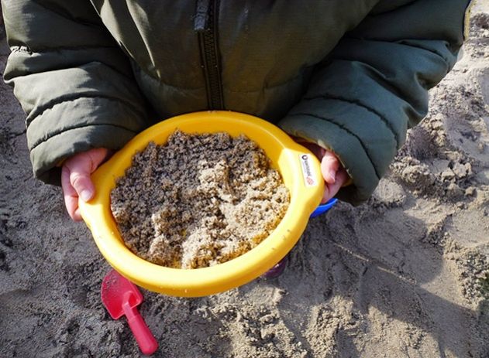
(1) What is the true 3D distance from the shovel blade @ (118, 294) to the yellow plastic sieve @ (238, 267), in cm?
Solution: I get 34.9 cm.
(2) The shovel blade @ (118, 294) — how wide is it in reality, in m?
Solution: That'd be about 0.058 m.
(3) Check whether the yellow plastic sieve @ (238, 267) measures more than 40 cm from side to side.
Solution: no
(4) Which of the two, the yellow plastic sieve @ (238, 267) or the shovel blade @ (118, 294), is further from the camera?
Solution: The shovel blade, by depth.
